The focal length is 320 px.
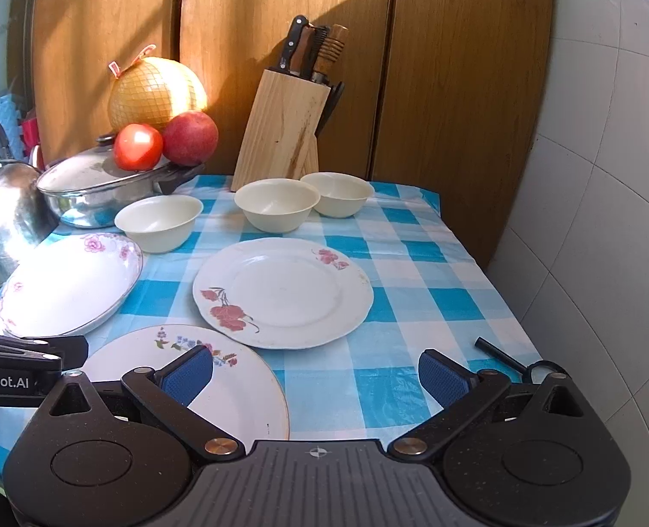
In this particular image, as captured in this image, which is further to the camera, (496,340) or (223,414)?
(496,340)

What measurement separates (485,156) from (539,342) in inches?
16.41

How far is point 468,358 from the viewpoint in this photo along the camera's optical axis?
0.894 ft

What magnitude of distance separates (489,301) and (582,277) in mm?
299

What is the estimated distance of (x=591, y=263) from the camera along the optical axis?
0.432 meters

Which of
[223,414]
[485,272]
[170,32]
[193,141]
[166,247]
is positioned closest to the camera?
[223,414]

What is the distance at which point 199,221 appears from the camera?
43.4cm

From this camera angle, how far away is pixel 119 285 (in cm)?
28.2

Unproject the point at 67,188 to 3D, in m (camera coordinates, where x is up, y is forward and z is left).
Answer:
(0.104, 0.315, 0.338)

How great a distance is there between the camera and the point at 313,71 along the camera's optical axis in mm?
435

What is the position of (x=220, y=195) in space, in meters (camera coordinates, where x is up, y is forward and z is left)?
(0.117, 0.518, 0.177)

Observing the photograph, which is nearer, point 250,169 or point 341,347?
point 341,347

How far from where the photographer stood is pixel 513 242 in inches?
26.78

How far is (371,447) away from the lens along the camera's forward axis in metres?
0.056

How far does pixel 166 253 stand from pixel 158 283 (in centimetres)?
6.0

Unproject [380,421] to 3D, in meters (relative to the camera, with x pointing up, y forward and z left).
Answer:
(-0.115, 0.213, -0.042)

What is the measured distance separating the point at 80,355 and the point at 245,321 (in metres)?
0.149

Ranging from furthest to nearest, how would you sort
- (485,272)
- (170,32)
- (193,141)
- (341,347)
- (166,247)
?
(485,272)
(170,32)
(193,141)
(166,247)
(341,347)

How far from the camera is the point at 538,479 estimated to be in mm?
38

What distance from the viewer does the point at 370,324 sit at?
300 mm

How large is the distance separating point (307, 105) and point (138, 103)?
0.257 metres

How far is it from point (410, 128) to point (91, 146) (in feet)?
2.165

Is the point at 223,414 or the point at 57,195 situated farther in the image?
the point at 57,195
